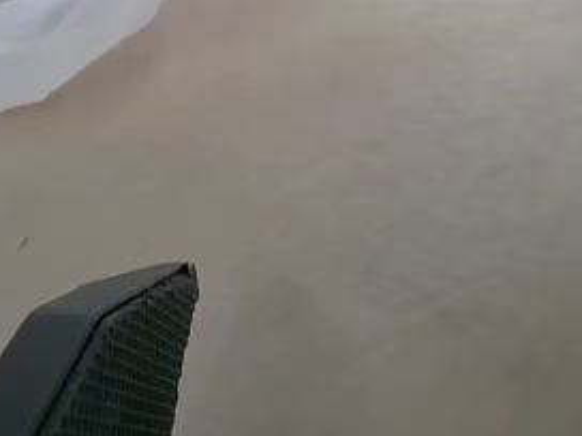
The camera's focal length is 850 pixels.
Operator: For my depth test, please say which of the surface at (x=394, y=370) and the surface at (x=437, y=22) is the farther object.
Robot: the surface at (x=437, y=22)
Operator: Kindly provide the distance between the surface at (x=294, y=336) and the surface at (x=43, y=332).
Robot: 0.047 m
Operator: farther from camera: the surface at (x=294, y=336) than the surface at (x=326, y=82)?
Robot: no
Operator: How far would I have to move to get from the surface at (x=394, y=370) to the surface at (x=388, y=195) in a straight line?
Robot: 0.033 m
Operator: If you stretched a string from the surface at (x=437, y=22) straight to the surface at (x=362, y=396), how long would it be?
Robot: 0.082 m
